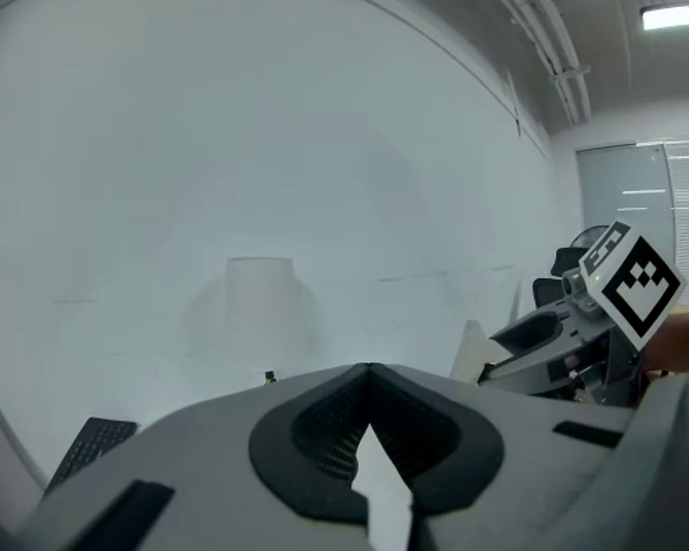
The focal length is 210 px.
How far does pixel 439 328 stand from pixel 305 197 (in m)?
0.634

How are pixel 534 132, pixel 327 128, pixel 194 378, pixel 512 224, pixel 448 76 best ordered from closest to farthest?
pixel 194 378, pixel 327 128, pixel 448 76, pixel 512 224, pixel 534 132

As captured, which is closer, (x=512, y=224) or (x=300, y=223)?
(x=300, y=223)

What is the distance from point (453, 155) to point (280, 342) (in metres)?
0.847

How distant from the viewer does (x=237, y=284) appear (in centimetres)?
31.7

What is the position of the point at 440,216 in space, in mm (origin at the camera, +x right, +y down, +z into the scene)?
(332, -205, 660)

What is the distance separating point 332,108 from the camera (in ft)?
1.510

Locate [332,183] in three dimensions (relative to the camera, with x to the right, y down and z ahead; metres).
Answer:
(-0.032, -0.227, 0.490)

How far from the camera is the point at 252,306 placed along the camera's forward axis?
31.6 centimetres

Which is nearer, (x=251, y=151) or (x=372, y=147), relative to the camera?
(x=251, y=151)

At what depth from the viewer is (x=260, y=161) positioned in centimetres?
41.3

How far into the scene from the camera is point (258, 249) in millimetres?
436

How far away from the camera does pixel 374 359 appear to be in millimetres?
597

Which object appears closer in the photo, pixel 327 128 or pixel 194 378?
pixel 194 378

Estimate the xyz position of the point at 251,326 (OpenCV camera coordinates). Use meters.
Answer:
(-0.146, 0.079, 0.314)

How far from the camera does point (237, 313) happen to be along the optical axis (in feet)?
1.036

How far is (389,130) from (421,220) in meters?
0.300

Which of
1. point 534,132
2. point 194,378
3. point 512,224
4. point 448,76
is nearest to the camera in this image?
point 194,378

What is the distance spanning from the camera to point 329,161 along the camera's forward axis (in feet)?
1.570

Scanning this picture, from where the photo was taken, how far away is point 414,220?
612 millimetres

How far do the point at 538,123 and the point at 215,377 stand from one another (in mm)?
2964

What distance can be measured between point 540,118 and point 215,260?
2.995 m

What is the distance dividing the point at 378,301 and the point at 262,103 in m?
0.588
